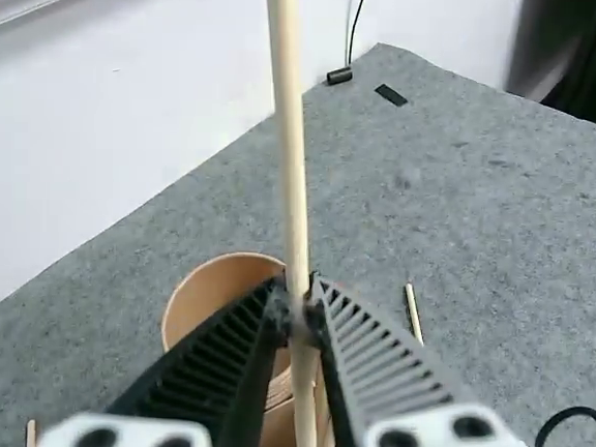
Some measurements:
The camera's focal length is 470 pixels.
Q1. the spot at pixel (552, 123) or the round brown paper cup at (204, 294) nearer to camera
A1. the round brown paper cup at (204, 294)

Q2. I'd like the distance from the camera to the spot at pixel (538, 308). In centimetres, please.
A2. around 41.1 centimetres

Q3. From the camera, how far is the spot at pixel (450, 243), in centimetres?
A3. around 46.4 centimetres

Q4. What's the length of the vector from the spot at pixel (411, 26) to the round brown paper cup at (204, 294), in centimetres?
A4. around 64.8 centimetres

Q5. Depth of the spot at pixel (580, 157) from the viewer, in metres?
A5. around 0.522 metres

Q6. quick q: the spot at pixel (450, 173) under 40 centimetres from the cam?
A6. no

